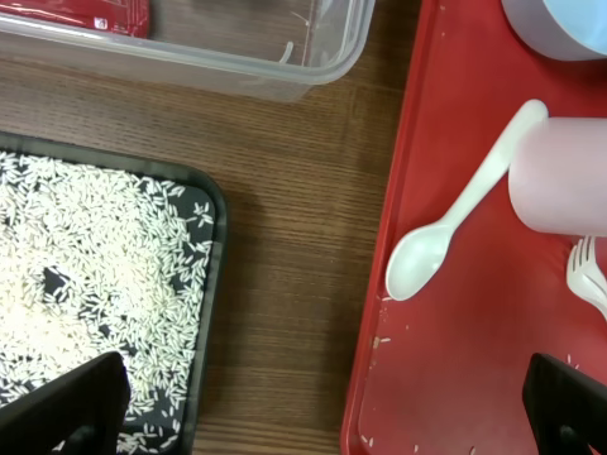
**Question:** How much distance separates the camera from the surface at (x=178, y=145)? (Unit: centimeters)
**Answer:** Estimated at 24.4 centimeters.

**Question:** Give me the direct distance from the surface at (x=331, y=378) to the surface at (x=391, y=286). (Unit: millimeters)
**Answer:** 73 millimeters or so.

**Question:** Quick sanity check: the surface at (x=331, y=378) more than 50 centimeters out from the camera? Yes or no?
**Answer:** No.

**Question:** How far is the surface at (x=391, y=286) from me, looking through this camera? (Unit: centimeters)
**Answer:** That's 25.9 centimeters.

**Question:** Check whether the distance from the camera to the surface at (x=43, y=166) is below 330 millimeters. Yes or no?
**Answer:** Yes.

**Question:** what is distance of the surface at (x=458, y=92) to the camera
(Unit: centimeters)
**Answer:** 25.8 centimeters or so.

